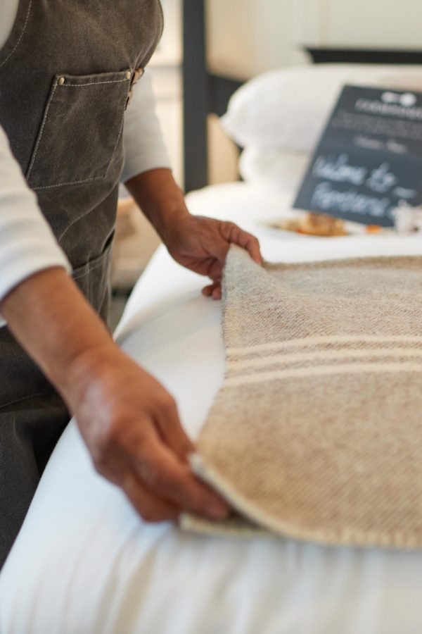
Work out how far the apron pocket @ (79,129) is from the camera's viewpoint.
The apron pocket @ (79,129) sits about 65 in away.
